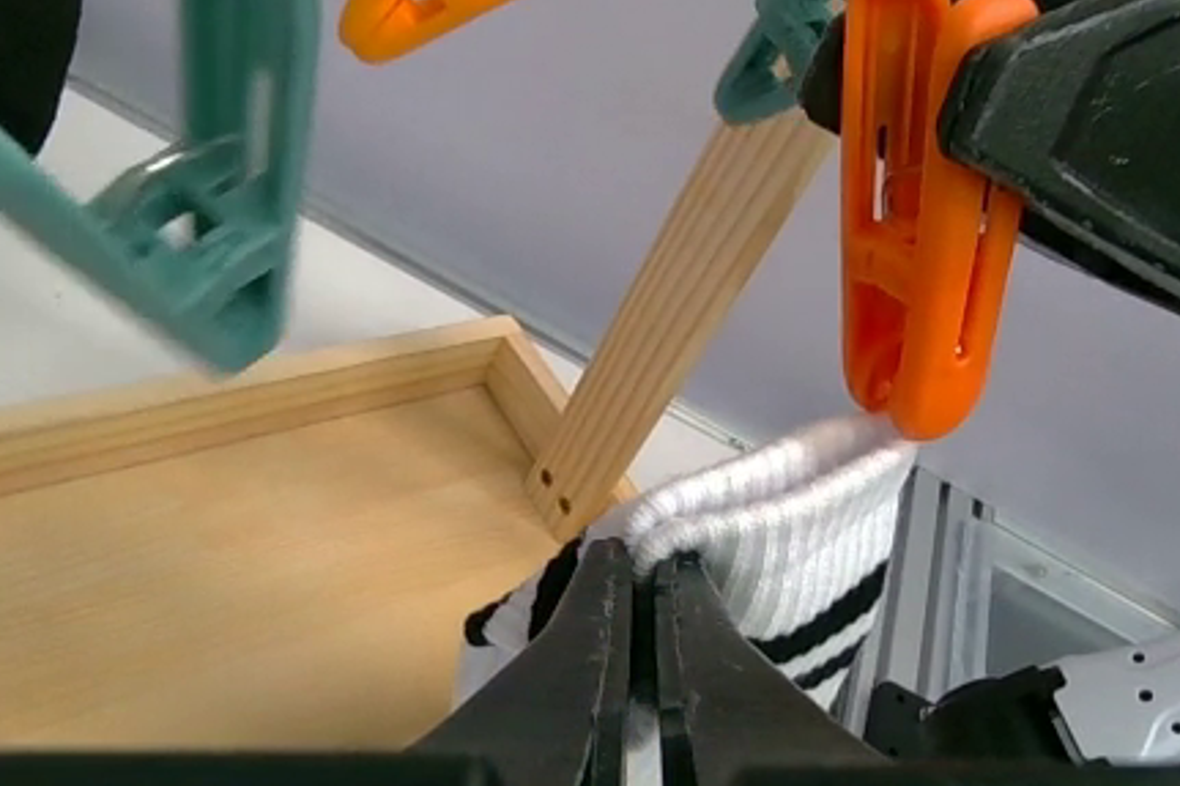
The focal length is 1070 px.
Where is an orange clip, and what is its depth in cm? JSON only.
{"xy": [926, 247], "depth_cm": 13.3}
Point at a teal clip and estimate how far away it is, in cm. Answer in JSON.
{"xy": [190, 234], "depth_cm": 10.8}
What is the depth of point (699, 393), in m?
0.801
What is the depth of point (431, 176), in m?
0.759
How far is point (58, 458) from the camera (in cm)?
50.6
